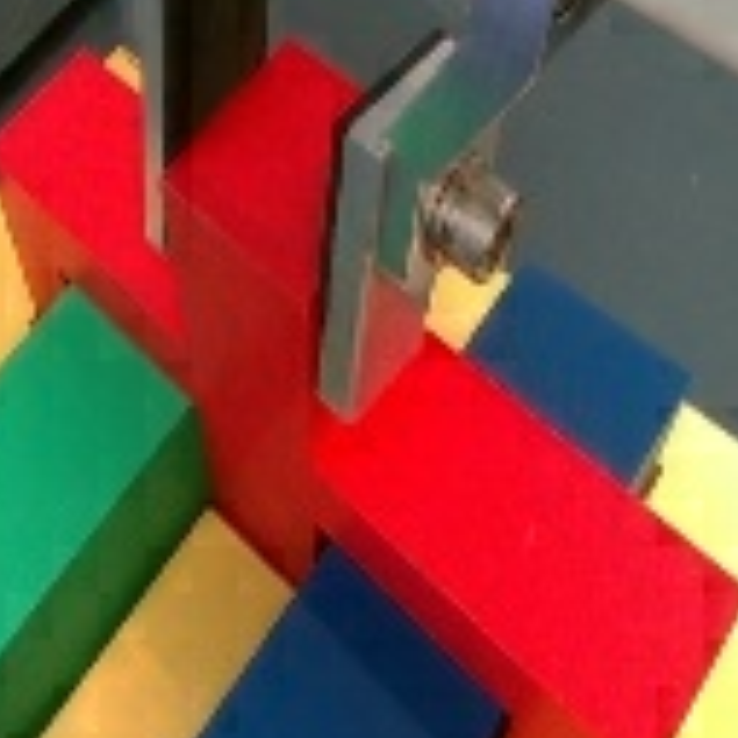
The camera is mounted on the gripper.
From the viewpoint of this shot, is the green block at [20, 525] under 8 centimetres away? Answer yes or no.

No

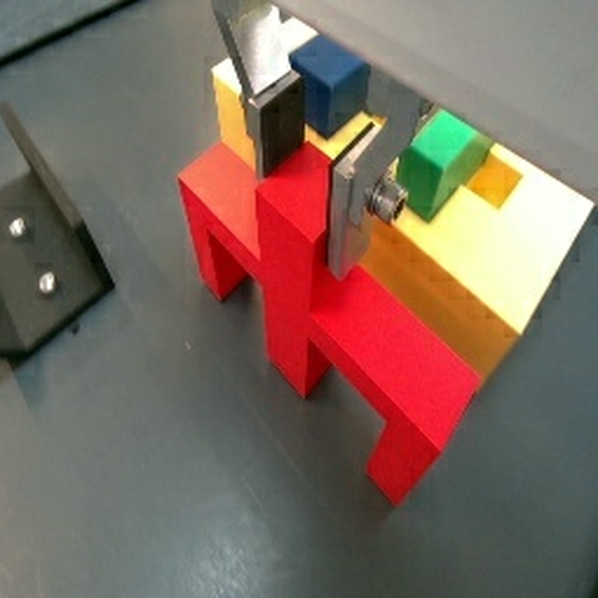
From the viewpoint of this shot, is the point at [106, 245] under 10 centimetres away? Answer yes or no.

No

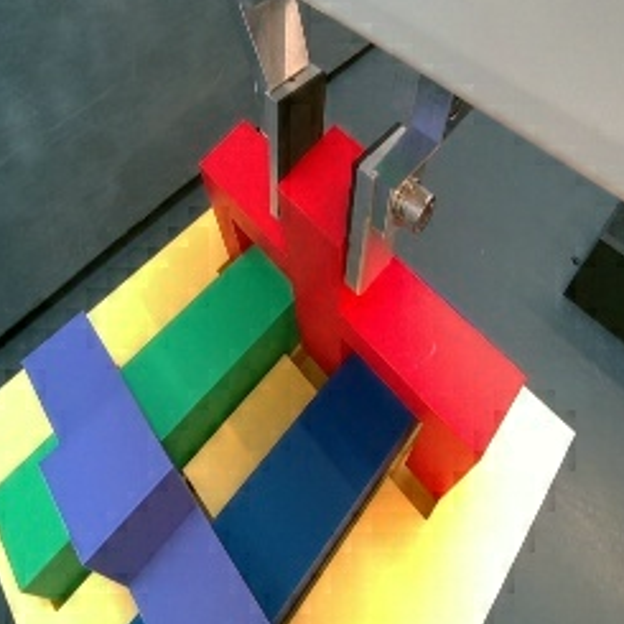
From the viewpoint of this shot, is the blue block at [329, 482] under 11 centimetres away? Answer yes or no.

No

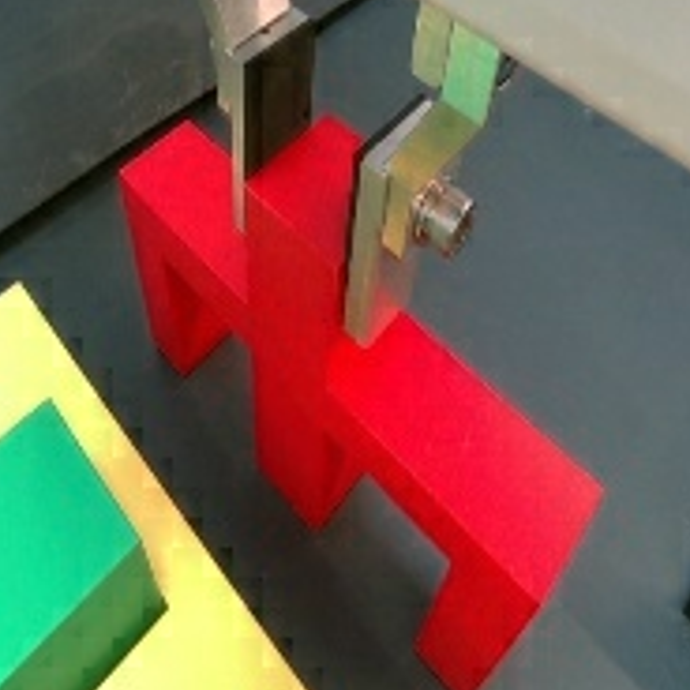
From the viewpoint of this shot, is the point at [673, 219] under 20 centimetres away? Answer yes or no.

No

